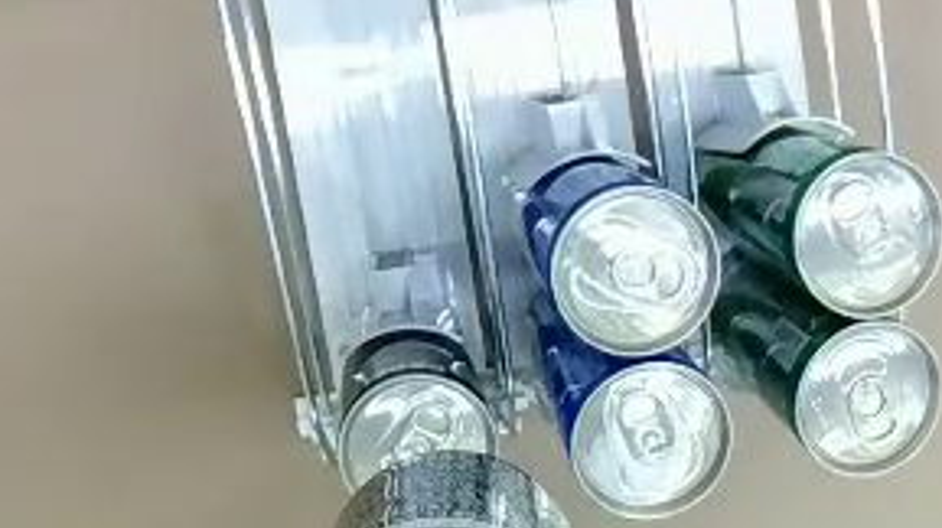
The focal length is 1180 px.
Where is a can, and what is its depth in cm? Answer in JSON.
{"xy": [624, 252], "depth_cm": 34.1}
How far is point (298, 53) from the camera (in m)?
0.454
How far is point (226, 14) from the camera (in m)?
0.455
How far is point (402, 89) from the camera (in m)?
0.456
